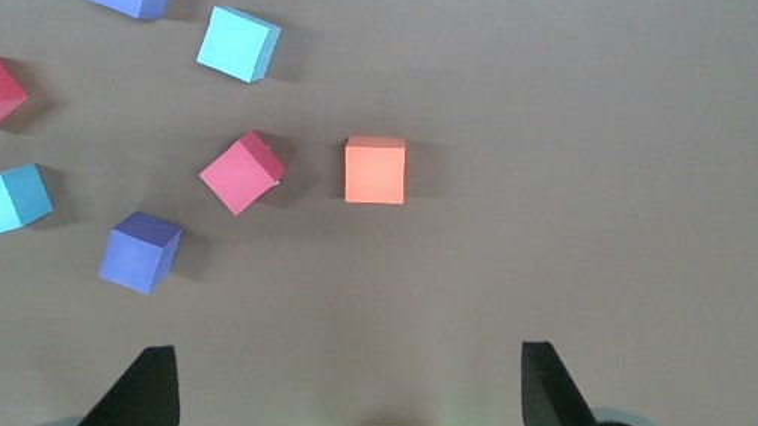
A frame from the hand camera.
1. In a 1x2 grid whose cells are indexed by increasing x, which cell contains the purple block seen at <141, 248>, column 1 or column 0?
Column 0.
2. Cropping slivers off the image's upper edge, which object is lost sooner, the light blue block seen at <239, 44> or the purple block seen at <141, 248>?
The light blue block.
